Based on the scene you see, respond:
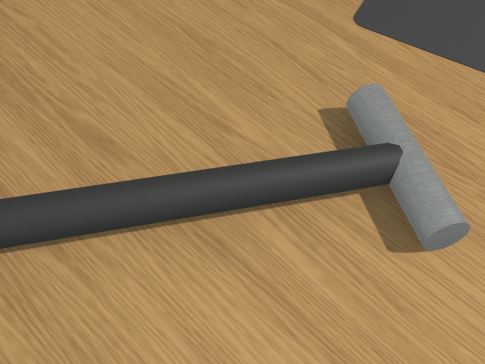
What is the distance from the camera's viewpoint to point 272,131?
1.143 ft

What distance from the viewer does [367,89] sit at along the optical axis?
34.4 centimetres

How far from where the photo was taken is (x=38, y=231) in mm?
265

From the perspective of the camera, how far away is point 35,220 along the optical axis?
263 mm

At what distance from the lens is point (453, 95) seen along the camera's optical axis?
1.277 ft

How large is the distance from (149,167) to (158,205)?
4.8 cm

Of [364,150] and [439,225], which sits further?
[364,150]

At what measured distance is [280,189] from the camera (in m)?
0.294

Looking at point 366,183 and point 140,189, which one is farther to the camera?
point 366,183

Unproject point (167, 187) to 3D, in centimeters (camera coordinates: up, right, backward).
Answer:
(-0.3, -3.9, -28.0)

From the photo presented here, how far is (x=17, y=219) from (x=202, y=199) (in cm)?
9.1

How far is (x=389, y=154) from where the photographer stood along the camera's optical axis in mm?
311

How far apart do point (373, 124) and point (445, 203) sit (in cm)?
6.8

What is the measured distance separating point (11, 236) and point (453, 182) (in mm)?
255

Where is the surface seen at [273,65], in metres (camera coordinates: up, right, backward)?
(0.084, 0.022, -0.390)

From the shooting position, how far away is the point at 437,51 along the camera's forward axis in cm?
42.0

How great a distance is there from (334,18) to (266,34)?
63 mm

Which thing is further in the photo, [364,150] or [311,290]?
[364,150]

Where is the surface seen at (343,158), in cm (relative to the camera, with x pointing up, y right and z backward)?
(1.3, 5.7, -30.5)

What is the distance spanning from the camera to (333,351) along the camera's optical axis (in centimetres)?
26.0

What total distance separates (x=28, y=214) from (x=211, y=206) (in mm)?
90
